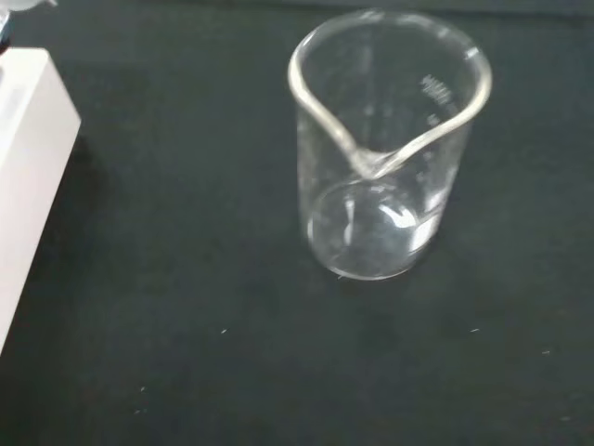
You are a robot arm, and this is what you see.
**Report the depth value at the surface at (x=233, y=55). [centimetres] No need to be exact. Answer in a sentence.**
The z-distance from the camera to the surface at (x=233, y=55) is 34 centimetres.

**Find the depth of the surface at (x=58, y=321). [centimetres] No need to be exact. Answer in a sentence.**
The camera is separated from the surface at (x=58, y=321) by 25 centimetres.

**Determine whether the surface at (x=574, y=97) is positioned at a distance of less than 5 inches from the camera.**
No

